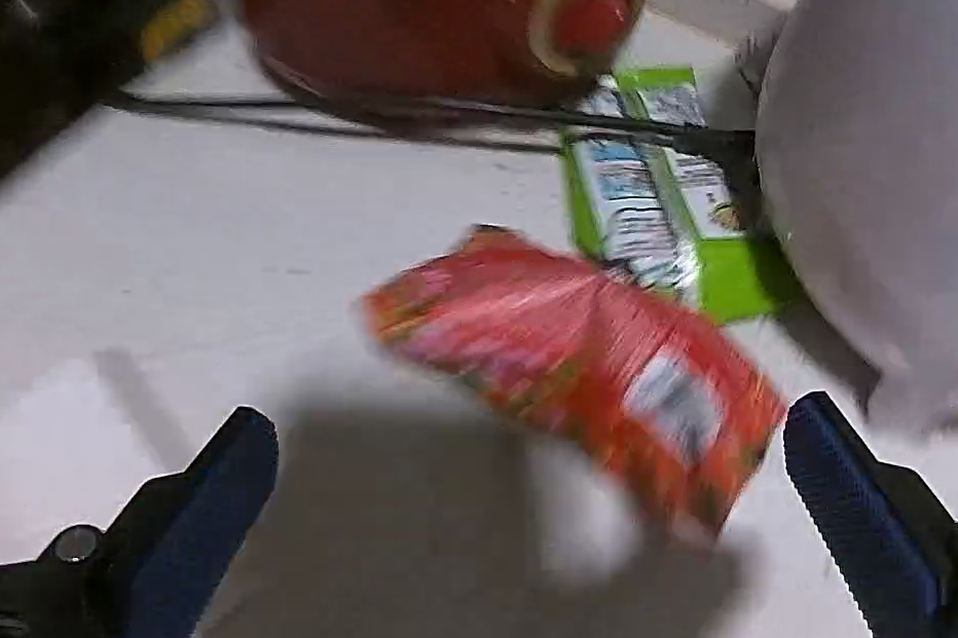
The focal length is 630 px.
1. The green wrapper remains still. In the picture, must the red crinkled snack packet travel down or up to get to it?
up
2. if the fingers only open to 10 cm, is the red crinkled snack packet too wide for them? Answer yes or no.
no
